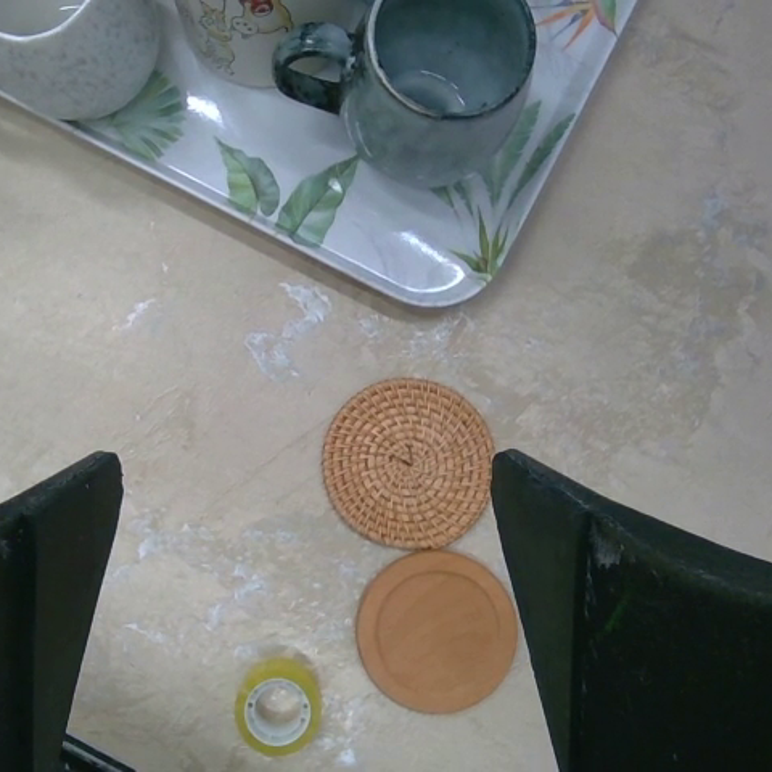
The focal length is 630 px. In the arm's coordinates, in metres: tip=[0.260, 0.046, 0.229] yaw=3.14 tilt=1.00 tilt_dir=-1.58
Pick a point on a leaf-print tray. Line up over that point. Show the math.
Leaf-print tray: at (254, 153)
Going straight down, the gripper lands at: (308, 461)
Offset right in the picture ≈ -0.030 m
Offset up in the picture ≈ 0.182 m
Picture right, in the arm's axes = (cos(yaw), sin(yaw)) = (cos(3.14), sin(3.14)) = (-1.000, 0.002)
Picture up, in the arm's axes = (-sin(yaw), cos(yaw)) = (-0.002, -1.000)
Move = offset right × picture right + offset up × picture up = -0.030 × (-1.000, 0.002) + 0.182 × (-0.002, -1.000) = (0.030, -0.182) m
Goal = tip + move = (0.260, 0.046) + (0.030, -0.182) = (0.290, -0.136) m
Length of the move = √(0.030² + (-0.182)²) = 0.184 m
Lined up to begin with (within 0.02 m)? 0.184 ≥ 0.02, so no
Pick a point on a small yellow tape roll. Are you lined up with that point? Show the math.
Small yellow tape roll: at (275, 676)
Going straight down, the gripper lands at: (308, 461)
Offset right in the picture ≈ -0.019 m
Offset up in the picture ≈ -0.118 m
Picture right, in the arm's axes = (cos(yaw), sin(yaw)) = (cos(3.14), sin(3.14)) = (-1.000, 0.002)
Picture up, in the arm's axes = (-sin(yaw), cos(yaw)) = (-0.002, -1.000)
Move = offset right × picture right + offset up × picture up = -0.019 × (-1.000, 0.002) + (-0.118) × (-0.002, -1.000) = (0.019, 0.118) m
Goal = tip + move = (0.260, 0.046) + (0.019, 0.118) = (0.279, 0.164) m
Length of the move = √(0.019² + 0.118²) = 0.120 m
Lined up (within 0.02 m)? 0.120 ≥ 0.02, so no
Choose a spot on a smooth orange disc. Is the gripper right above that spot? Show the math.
Smooth orange disc: at (436, 620)
Going straight down, the gripper lands at: (308, 461)
Offset right in the picture ≈ 0.072 m
Offset up in the picture ≈ -0.090 m
Picture right, in the arm's axes = (cos(yaw), sin(yaw)) = (cos(3.14), sin(3.14)) = (-1.000, 0.002)
Picture up, in the arm's axes = (-sin(yaw), cos(yaw)) = (-0.002, -1.000)
Move = offset right × picture right + offset up × picture up = 0.072 × (-1.000, 0.002) + (-0.090) × (-0.002, -1.000) = (-0.072, 0.090) m
Goal = tip + move = (0.260, 0.046) + (-0.072, 0.090) = (0.188, 0.136) m
Length of the move = √((-0.072)² + 0.090²) = 0.115 m
Lined up (within 0.02 m)? 0.115 ≥ 0.02, so no
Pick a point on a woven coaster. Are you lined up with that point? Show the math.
Woven coaster: at (407, 446)
Going straight down, the gripper lands at: (308, 461)
Offset right in the picture ≈ 0.057 m
Offset up in the picture ≈ 0.008 m
Picture right, in the arm's axes = (cos(yaw), sin(yaw)) = (cos(3.14), sin(3.14)) = (-1.000, 0.002)
Picture up, in the arm's axes = (-sin(yaw), cos(yaw)) = (-0.002, -1.000)
Move = offset right × picture right + offset up × picture up = 0.057 × (-1.000, 0.002) + 0.008 × (-0.002, -1.000) = (-0.057, -0.008) m
Goal = tip + move = (0.260, 0.046) + (-0.057, -0.008) = (0.203, 0.038) m
Length of the move = √((-0.057)² + (-0.008)²) = 0.058 m
Lined up (within 0.02 m)? 0.058 ≥ 0.02, so no
